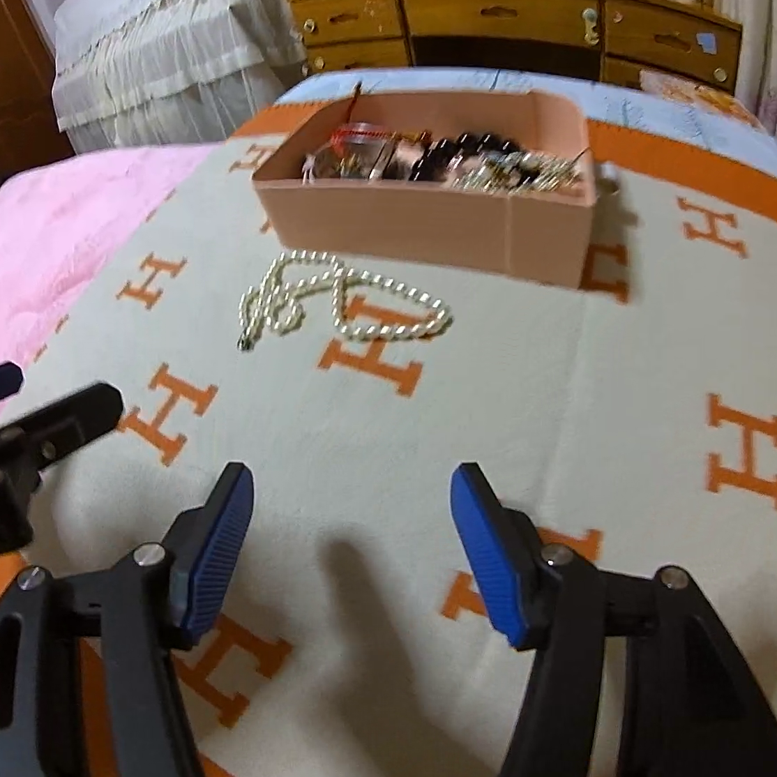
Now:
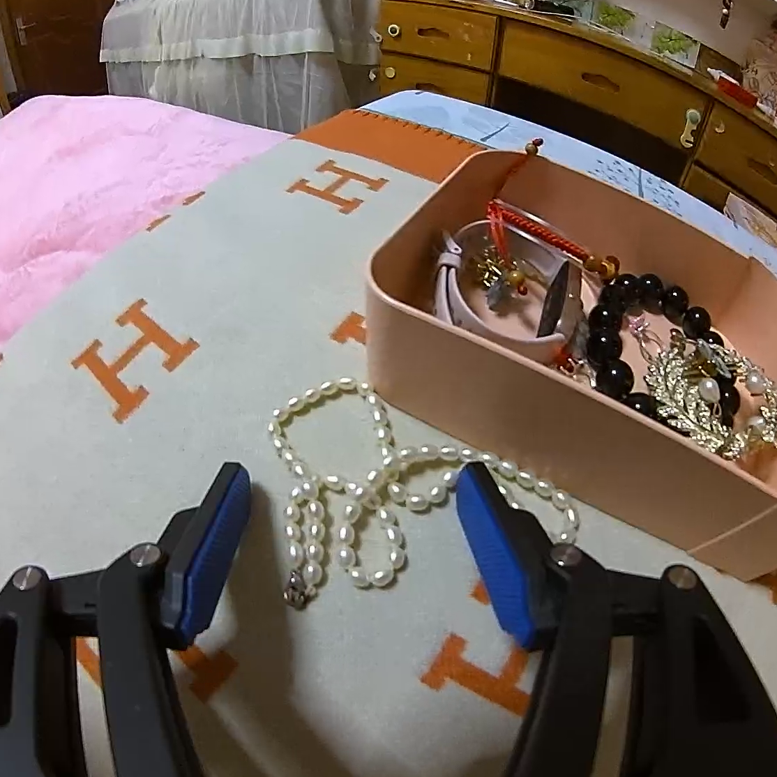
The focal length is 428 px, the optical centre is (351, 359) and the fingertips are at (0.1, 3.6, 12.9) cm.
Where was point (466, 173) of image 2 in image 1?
[316, 120]
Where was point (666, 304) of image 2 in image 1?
[482, 147]
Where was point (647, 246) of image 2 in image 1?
[464, 118]
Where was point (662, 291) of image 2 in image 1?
[478, 140]
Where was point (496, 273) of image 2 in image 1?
[346, 167]
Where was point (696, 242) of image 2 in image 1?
[496, 101]
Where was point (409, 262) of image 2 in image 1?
[283, 172]
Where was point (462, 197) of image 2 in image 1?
[321, 135]
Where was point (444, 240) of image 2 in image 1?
[306, 157]
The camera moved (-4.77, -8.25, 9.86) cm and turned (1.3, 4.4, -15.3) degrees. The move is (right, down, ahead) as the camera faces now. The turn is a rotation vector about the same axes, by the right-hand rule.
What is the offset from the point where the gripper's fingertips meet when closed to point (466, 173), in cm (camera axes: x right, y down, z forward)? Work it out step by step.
In image 1: (316, 120)
Lens distortion: large, but it has little effect on this depth
Without the rotation = (316, 120) rotated by (-1.3, -4.4, 15.3) degrees = (346, 127)
Shift in x = 346 - 466 = -120 px
Pixels from centre = 346 - 351 = -5 px
Depth = (focal length * move right - pixels from centre * move ahead) / shift = (428 * (-4.77) - (-5) * 9.86) / (-120) = (-2041.56 - (-49.3)) / (-120) = -1992.26 / (-120) = 16.6 cm
Right of the camera: about 4.9 cm
Down from the camera: about -8.0 cm
Offset = (right, down, depth) - fingertips = (4.9, -8.0, 16.6) - (0.1, 3.6, 12.9) = (4.8, -11.6, 3.7) cm
Between the fingers? no
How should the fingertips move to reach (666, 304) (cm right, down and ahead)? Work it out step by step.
In image 1: (482, 147)
Lens distortion: too large to triangulate
Depth by eye: about 16.3 cm
Right of the camera: about 15.1 cm
Down from the camera: about -2.7 cm
Offset = (right, down, depth) - fingertips = (15.1, -2.7, 16.3) - (0.1, 3.6, 12.9) = (15.0, -6.3, 3.4) cm
Between the fingers? no
